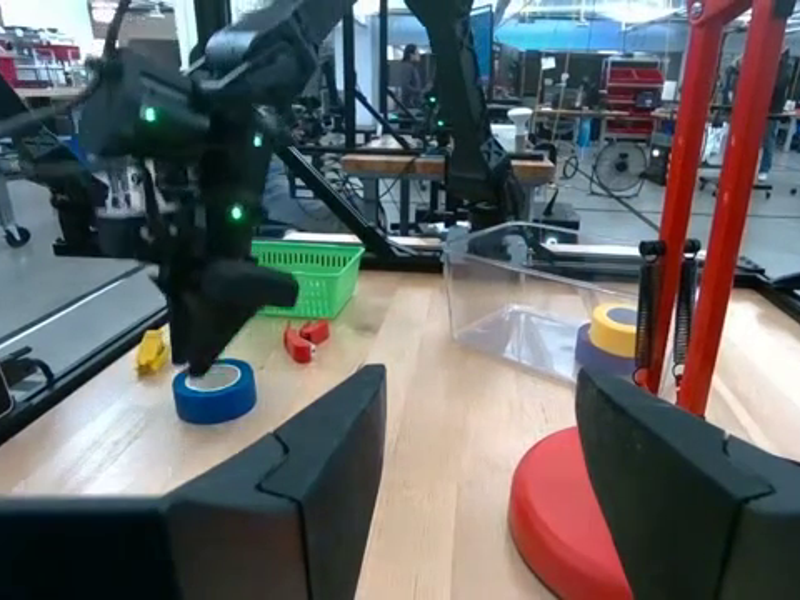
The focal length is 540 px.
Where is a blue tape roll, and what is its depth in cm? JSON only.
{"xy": [217, 394], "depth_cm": 40.8}
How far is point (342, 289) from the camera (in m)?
0.601
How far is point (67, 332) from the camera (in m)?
2.495
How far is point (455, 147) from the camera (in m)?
0.679
